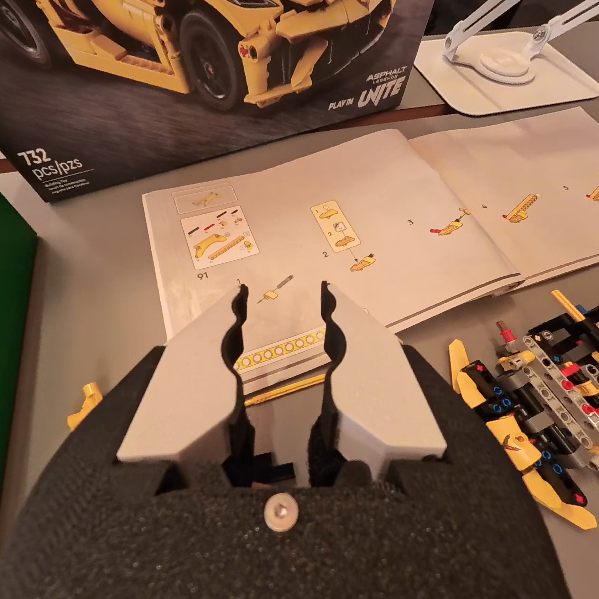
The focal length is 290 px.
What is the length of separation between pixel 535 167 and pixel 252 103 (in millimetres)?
298

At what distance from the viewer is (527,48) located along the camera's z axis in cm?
43.5

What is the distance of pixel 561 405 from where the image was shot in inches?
7.34

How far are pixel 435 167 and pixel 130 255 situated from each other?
30.2 centimetres

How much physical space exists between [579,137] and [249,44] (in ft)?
1.252

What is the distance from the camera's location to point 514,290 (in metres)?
0.249

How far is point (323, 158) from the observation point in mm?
289

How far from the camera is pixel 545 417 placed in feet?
0.567

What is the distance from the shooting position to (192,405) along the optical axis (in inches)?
2.78

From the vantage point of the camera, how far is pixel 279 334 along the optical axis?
8.21 inches

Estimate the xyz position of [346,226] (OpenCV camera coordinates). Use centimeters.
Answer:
(4.0, -6.2, 25.5)

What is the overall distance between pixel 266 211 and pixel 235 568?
0.252 meters

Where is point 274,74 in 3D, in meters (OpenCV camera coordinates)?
(-0.022, -0.193, 0.258)

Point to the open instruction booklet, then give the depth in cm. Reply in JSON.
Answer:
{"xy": [371, 229], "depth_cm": 25.2}

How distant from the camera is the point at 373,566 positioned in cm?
4.2

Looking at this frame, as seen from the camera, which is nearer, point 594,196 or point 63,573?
point 63,573

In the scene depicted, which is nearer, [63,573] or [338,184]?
[63,573]

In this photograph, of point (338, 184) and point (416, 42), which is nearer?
point (338, 184)
